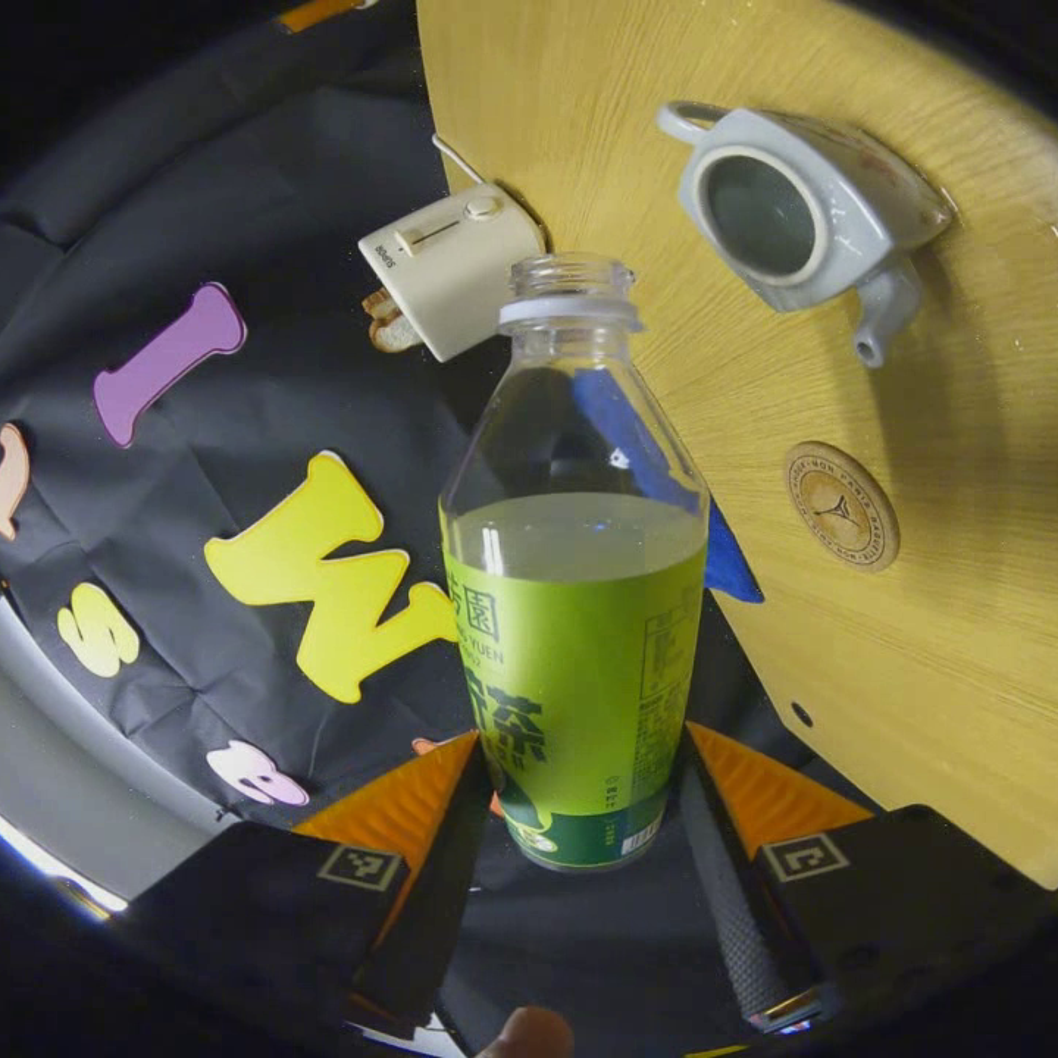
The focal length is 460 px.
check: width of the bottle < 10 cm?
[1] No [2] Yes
2
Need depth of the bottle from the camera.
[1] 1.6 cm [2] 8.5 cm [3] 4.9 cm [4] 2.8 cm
2
